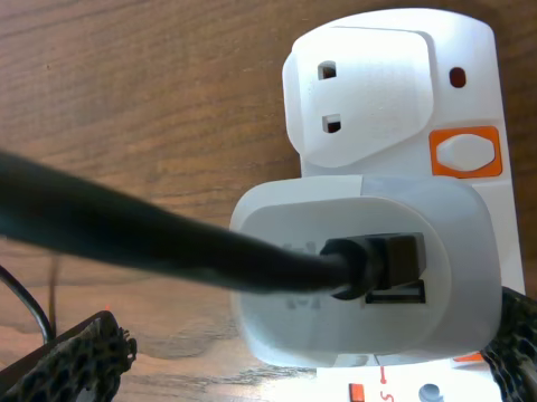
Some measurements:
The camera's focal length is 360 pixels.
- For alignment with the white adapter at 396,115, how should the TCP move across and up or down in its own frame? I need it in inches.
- In the gripper's frame, pointing the fingers straight at the white adapter at 396,115 calls for a shift of 1.3 inches to the right and 1.9 inches up.
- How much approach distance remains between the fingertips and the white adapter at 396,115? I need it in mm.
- The fingertips would draw even with the white adapter at 396,115 after a forward move of 40 millimeters.
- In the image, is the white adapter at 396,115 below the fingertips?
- No.
